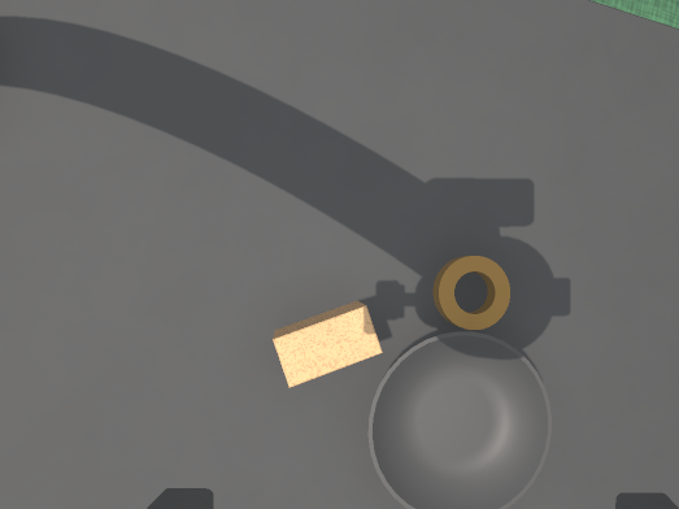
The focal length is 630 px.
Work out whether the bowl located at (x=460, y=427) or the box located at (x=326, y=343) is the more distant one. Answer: The bowl.
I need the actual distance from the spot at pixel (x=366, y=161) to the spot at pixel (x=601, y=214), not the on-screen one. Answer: 0.197 m.
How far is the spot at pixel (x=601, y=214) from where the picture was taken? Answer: 0.496 m.
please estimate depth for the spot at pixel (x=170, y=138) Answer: 0.471 m.
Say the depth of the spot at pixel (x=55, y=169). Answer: 0.465 m.
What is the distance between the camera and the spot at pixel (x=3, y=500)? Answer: 0.460 m.
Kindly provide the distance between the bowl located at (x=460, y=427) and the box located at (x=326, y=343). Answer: 0.140 m.
